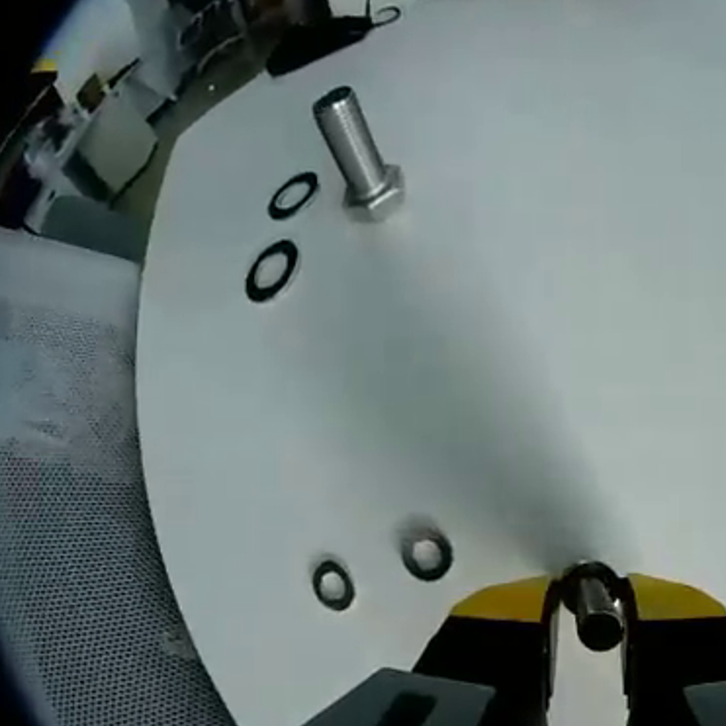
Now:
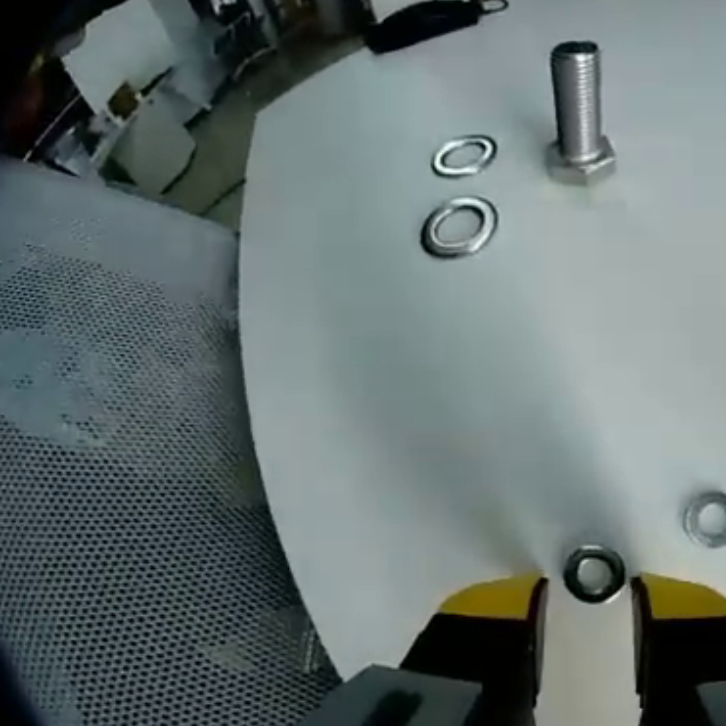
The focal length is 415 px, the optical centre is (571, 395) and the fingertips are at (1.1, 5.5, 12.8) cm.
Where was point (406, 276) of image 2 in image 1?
[234, 316]
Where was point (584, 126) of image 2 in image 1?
[362, 165]
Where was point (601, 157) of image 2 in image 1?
[385, 190]
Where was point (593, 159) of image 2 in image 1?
[377, 193]
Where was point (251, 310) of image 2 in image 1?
[142, 340]
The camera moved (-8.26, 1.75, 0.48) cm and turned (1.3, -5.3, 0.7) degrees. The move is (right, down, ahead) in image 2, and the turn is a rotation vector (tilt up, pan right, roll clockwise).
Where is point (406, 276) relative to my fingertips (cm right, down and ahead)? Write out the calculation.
In image 1: (234, 316)
Lens distortion: too large to triangulate
Depth by eye ≈ 16.3 cm
Right of the camera ≈ -7.1 cm
Down from the camera ≈ -5.1 cm
From the fingertips = (right, down, depth) − fingertips = (-7.1, -5.1, 16.3) − (1.1, 5.5, 12.8) = (-8.2, -10.6, 3.5) cm
Would closing now pinch that exact spot? no
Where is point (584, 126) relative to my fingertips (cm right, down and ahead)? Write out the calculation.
In image 1: (362, 165)
Lens distortion: too large to triangulate
Depth by eye ≈ 14.6 cm
Right of the camera ≈ 0.5 cm
Down from the camera ≈ -11.2 cm
From the fingertips = (right, down, depth) − fingertips = (0.5, -11.2, 14.6) − (1.1, 5.5, 12.8) = (-0.6, -16.7, 1.8) cm
Would closing now pinch that exact spot? no
